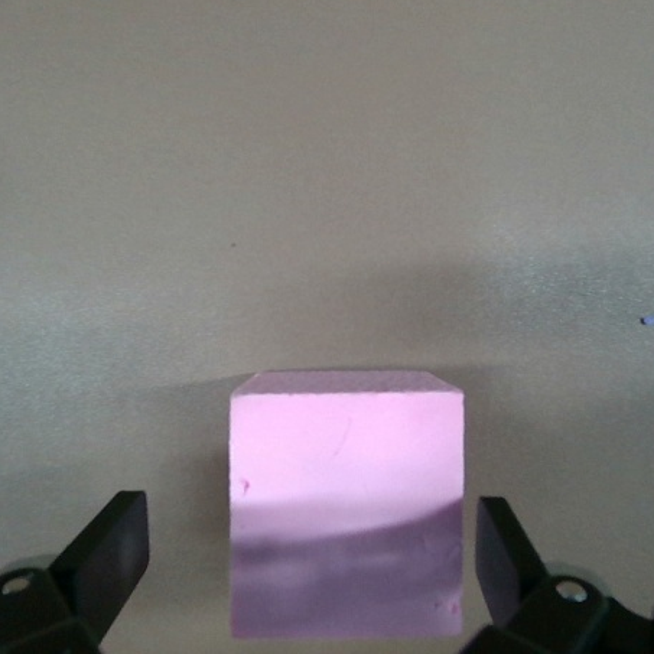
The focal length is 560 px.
In the wrist camera view, aligning the jaws with the pink block seen at <347, 503> takes a move of 0.010 m right and 0.015 m up.
